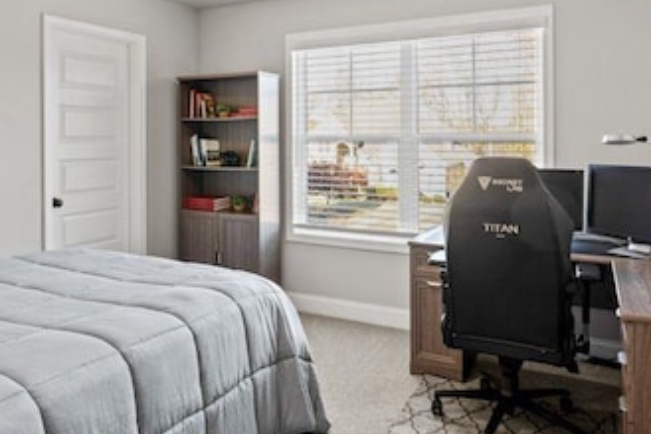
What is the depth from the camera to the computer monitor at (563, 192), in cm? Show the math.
Edge pixels: (575, 168), (575, 231)
Real span across the view: about 36.3 cm
Span in the image = 231 - 168 = 63 px
Focal length: about 590 px
Depth = focal length * real span / span in the image = 590 * 36.3 / 63 = 340.0 cm
